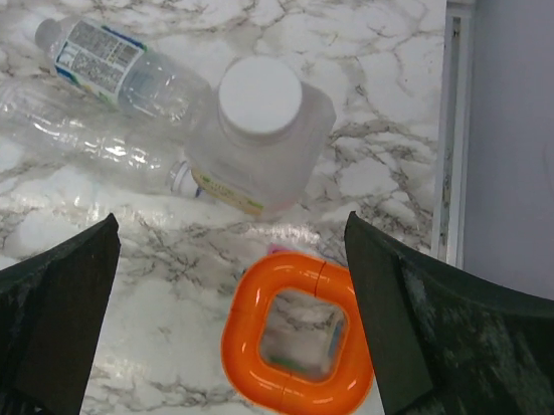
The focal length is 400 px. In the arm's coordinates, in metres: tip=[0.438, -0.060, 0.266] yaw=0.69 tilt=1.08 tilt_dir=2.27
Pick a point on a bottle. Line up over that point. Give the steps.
Bottle: pixel (254, 146)
Spot straight below the gripper: (246, 247)
Gap right in the image ≈ 0.009 m
Gap up in the image ≈ 0.042 m
Image right, in the arm's axes = (cos(yaw), sin(yaw)) = (cos(0.69), sin(0.69)) = (0.771, 0.637)
Image up, in the arm's axes = (-sin(yaw), cos(yaw)) = (-0.637, 0.771)
Move = gap right · image right + gap up · image up = 0.009 · (0.771, 0.637) + 0.042 · (-0.637, 0.771) = (-0.020, 0.038) m
Target = tip + move = (0.438, -0.060) + (-0.020, 0.038) = (0.418, -0.022) m
Distance to move = √((-0.020)² + 0.038²) = 0.043 m
Lined up to begin with (within 0.02 m)? 0.043 ≥ 0.02, so no
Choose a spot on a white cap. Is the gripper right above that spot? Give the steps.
White cap: pixel (260, 90)
Spot straight below the gripper: (246, 247)
Gap right in the image ≈ 0.012 m
Gap up in the image ≈ 0.064 m
Image right, in the arm's axes = (cos(yaw), sin(yaw)) = (cos(0.69), sin(0.69)) = (0.771, 0.637)
Image up, in the arm's axes = (-sin(yaw), cos(yaw)) = (-0.637, 0.771)
Move = gap right · image right + gap up · image up = 0.012 · (0.771, 0.637) + 0.064 · (-0.637, 0.771) = (-0.032, 0.057) m
Target = tip + move = (0.438, -0.060) + (-0.032, 0.057) = (0.406, -0.003) m
Distance to move = √((-0.032)² + 0.057²) = 0.065 m
Lined up (within 0.02 m)? 0.065 ≥ 0.02, so no
